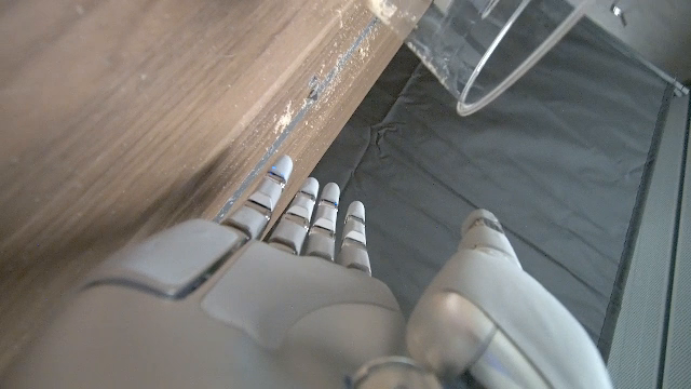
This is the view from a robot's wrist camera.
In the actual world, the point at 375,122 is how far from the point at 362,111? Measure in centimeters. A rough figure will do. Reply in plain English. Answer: Somewhere around 4 centimetres.
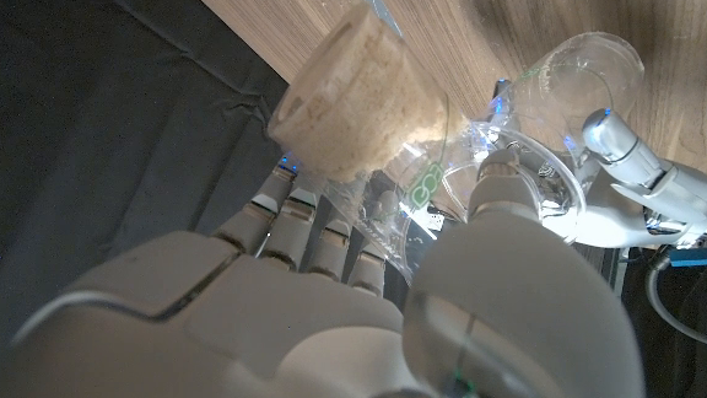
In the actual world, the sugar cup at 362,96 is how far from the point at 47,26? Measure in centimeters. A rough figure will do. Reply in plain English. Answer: Somewhere around 48 centimetres.
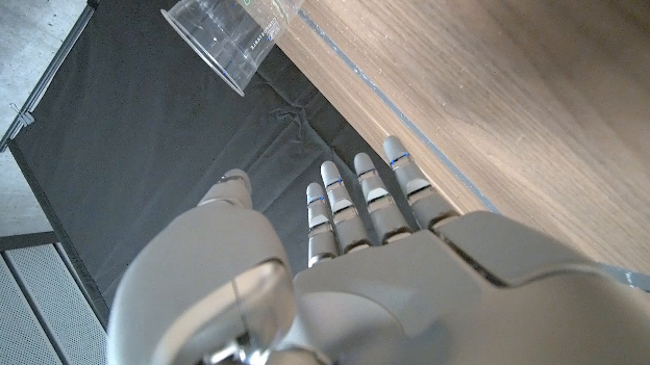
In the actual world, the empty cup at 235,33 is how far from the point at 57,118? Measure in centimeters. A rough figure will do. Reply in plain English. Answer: Somewhere around 99 centimetres.
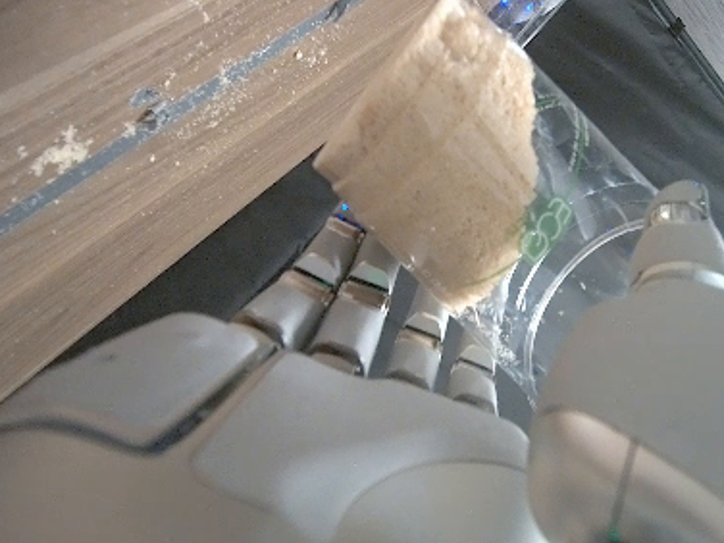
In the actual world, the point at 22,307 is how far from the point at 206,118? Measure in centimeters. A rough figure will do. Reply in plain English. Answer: Somewhere around 19 centimetres.
